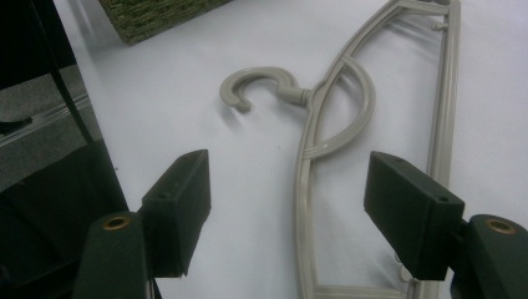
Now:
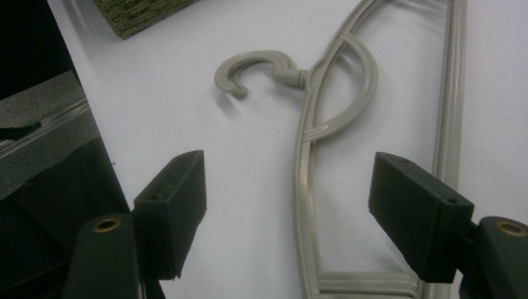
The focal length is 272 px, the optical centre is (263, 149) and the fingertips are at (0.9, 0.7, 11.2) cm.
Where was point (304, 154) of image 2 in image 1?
[304, 171]
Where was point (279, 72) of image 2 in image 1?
[282, 90]
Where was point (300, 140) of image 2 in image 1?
[301, 157]
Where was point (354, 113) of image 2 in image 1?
[352, 134]
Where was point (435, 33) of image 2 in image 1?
[429, 60]
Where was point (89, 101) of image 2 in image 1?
[91, 102]
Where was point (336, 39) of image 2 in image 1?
[338, 61]
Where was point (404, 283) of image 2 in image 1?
[394, 298]
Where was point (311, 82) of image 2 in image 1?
[313, 102]
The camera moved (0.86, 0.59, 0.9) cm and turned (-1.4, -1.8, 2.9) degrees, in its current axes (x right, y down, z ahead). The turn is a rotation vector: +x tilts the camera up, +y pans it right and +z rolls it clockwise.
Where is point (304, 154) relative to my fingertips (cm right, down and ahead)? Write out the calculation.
Same point in image 1: (304, 171)
Lens distortion: small
With the camera's turn undone = (304, 171) rotated by (1.4, 1.8, -2.9) degrees = (314, 162)
Parallax in x = 314 − 304 = 10 px
Pixels from centre = 314 − 263 = 51 px
Depth = (focal length × move right − pixels from centre × move ahead) / parallax = (272 × 0.86 − 51 × 0.9) / 10 = (233.92 − 45.9) / 10 = 188.02 / 10 = 18.8 cm
Right of the camera = (x − centre x) × depth / focal length = (304 − 263) × 18.8 / 272 = 2.8 cm
Down from the camera = (y − centre y) × depth / focal length = (154 − 149) × 18.8 / 272 = 0.3 cm
From the fingertips = (right, down, depth) − fingertips = (2.8, 0.3, 18.8) − (0.9, 0.7, 11.2) = (1.9, -0.4, 7.6) cm
Is that point where the fingertips would close? no
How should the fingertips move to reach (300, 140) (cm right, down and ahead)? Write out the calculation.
Same point in image 1: (301, 157)
Lens distortion: small
With the camera's turn undone = (301, 157) rotated by (1.4, 1.8, -2.9) degrees = (310, 148)
Parallax in x = 310 − 300 = 10 px
Pixels from centre = 310 − 263 = 47 px
Depth = (focal length × move right − pixels from centre × move ahead) / parallax = (272 × 0.86 − 47 × 0.9) / 10 = (233.92 − 42.3) / 10 = 191.62 / 10 = 19.2 cm
Right of the camera = (x − centre x) × depth / focal length = (300 − 263) × 19.2 / 272 = 2.6 cm
Down from the camera = (y − centre y) × depth / focal length = (140 − 149) × 19.2 / 272 = -0.6 cm
From the fingertips = (right, down, depth) − fingertips = (2.6, -0.6, 19.2) − (0.9, 0.7, 11.2) = (1.7, -1.3, 8.0) cm
Is that point where the fingertips would close? no
